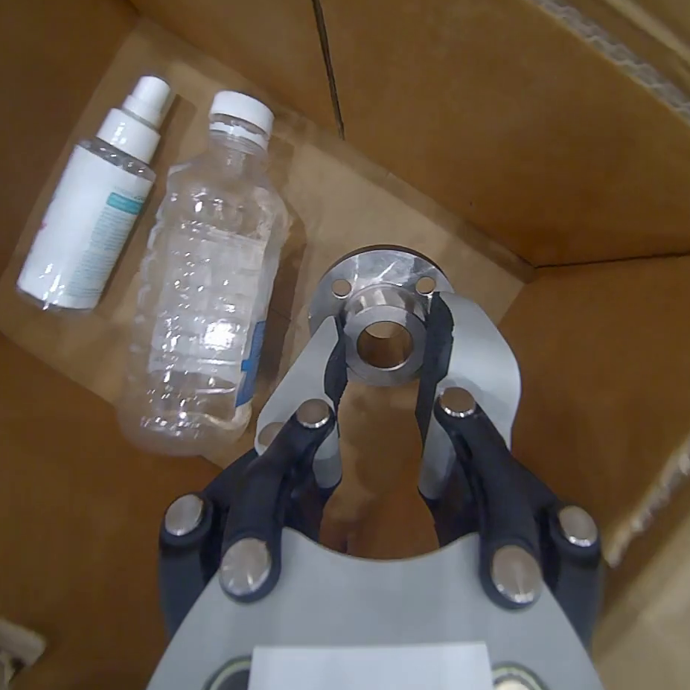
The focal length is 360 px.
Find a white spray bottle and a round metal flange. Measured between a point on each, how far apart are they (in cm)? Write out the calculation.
White spray bottle: at (95, 220), depth ≈ 18.3 cm
Round metal flange: at (379, 310), depth ≈ 12.5 cm
Offset in the image plane ≈ 15.9 cm
Depth offset = 18.3 − 12.5 = 5.8 cm
Distance = √(offset in the image plane² + depth offset²) = √(15.9² + 5.8²) = 16.9 cm
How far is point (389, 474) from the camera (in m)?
0.236
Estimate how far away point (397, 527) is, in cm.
19.1
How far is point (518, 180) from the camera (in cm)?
13.4
